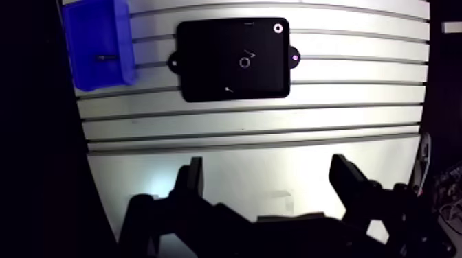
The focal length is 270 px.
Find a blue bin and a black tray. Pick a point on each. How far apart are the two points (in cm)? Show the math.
Blue bin: at (89, 28), depth: about 44.1 cm
Black tray: at (205, 68), depth: about 47.3 cm
Difference in the image plane: about 24.4 cm
Depth difference = 47.3 - 44.1 = 3.2 cm
Distance = sqrt(difference in the image plane^2 + depth difference^2) = sqrt(24.4^2 + 3.2^2) = 24.6 cm
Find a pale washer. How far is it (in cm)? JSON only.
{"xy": [278, 28], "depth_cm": 44.6}
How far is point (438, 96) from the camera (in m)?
0.51
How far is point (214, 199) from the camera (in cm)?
58.1
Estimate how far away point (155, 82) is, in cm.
49.1
